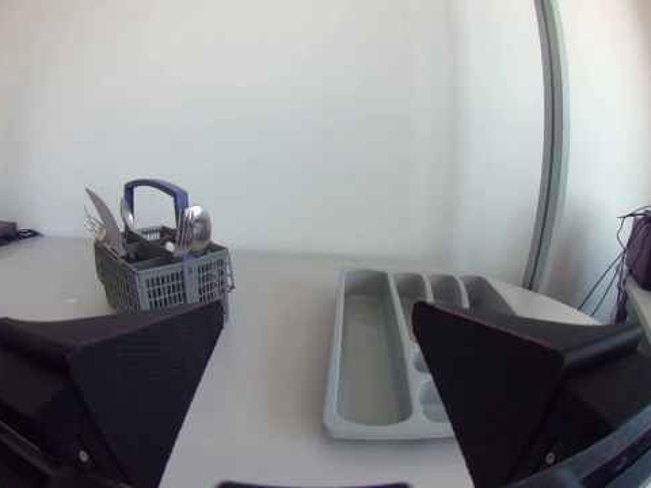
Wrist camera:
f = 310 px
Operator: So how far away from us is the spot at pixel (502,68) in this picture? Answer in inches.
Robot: roughly 27.4 inches
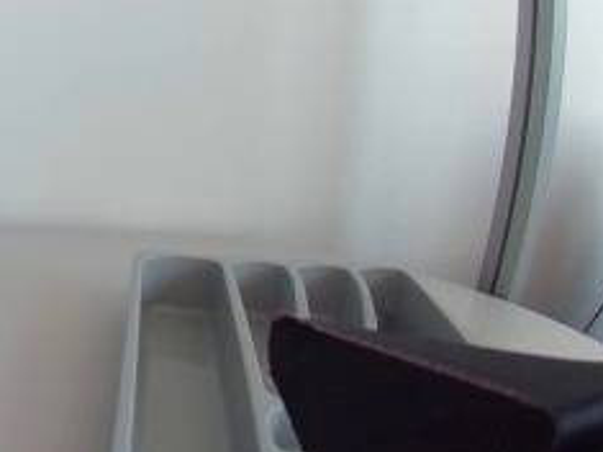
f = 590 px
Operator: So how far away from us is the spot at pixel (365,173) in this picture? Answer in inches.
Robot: roughly 35.7 inches
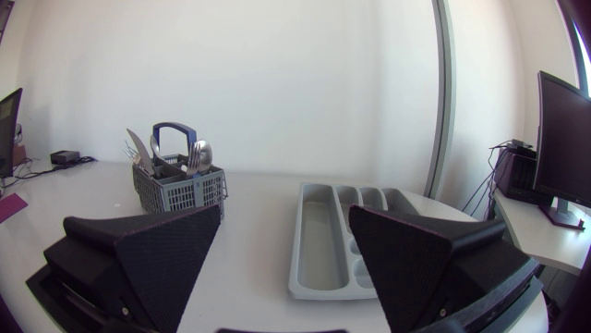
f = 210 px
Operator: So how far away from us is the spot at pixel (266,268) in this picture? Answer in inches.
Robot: roughly 12.2 inches
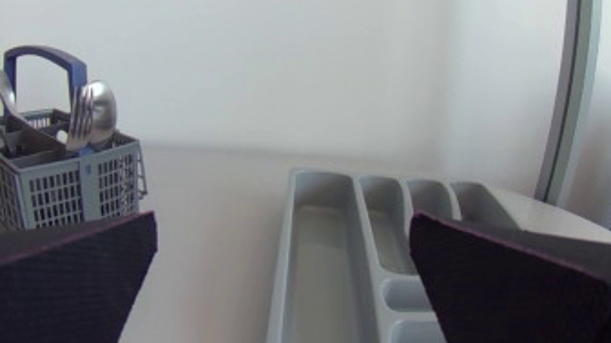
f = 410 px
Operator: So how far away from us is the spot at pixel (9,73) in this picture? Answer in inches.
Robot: roughly 16.3 inches
